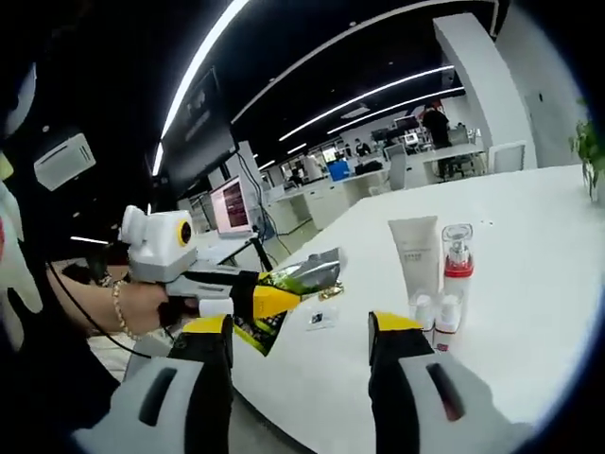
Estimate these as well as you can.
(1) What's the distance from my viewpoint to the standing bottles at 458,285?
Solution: 17 centimetres
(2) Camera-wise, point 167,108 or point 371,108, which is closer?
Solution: point 167,108
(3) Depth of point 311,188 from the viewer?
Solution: 335 centimetres
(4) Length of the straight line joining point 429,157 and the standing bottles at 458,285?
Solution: 258 centimetres
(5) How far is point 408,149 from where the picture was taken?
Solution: 428 centimetres
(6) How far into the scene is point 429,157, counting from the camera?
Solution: 205 centimetres
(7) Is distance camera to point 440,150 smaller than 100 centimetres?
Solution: no
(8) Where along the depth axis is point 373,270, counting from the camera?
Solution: 47 centimetres
